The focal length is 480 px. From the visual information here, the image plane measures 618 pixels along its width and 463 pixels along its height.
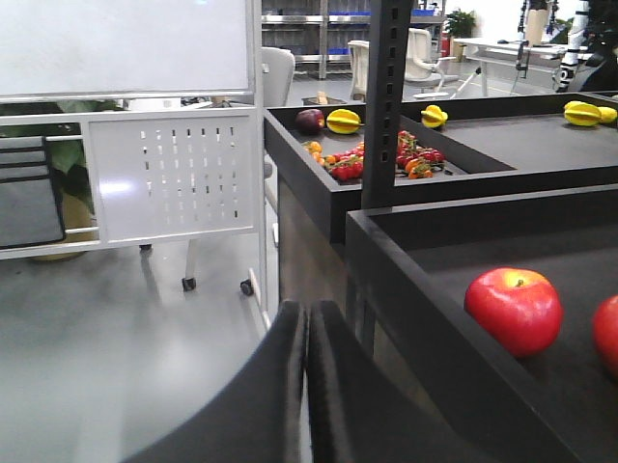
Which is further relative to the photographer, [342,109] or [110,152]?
[342,109]

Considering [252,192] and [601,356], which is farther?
[252,192]

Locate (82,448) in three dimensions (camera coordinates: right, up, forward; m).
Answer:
(-0.572, -0.593, 1.236)

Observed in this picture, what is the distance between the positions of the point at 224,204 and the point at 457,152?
0.685 metres

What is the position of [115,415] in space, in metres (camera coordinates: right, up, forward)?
(-0.529, -0.551, 1.338)

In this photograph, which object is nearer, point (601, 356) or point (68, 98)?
point (601, 356)

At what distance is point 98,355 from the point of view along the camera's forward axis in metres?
1.568

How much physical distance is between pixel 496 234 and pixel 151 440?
1.017 meters

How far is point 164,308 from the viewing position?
5.965 feet

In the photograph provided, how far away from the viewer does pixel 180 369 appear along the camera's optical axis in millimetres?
1507

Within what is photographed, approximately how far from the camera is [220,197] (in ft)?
4.729

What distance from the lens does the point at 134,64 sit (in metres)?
1.244

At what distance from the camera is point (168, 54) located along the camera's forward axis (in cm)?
126.0

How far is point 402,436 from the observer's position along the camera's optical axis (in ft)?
0.211

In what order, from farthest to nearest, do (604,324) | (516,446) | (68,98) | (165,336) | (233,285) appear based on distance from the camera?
(233,285), (165,336), (68,98), (604,324), (516,446)

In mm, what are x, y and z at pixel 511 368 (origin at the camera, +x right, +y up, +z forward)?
(175, -131, 413)

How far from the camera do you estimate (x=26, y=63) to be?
46.25 inches

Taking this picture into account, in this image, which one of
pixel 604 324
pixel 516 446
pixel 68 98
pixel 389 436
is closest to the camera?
pixel 389 436

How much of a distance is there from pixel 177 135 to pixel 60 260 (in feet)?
3.821

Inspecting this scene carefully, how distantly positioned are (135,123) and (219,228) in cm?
38.9

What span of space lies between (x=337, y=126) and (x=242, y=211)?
0.390m

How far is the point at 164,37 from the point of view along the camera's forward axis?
124.3cm

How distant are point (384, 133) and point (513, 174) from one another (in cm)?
32.8
